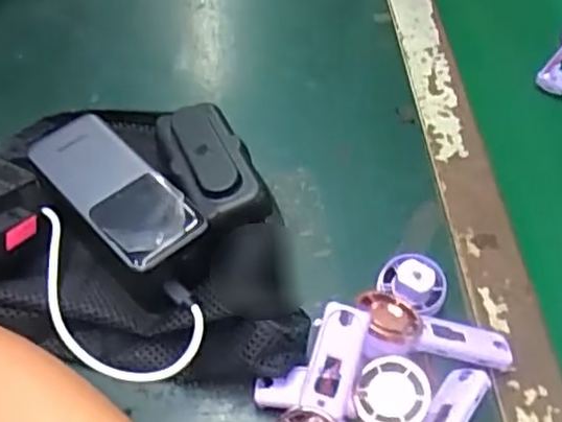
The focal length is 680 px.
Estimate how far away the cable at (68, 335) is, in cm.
40.1
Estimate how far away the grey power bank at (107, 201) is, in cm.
41.6
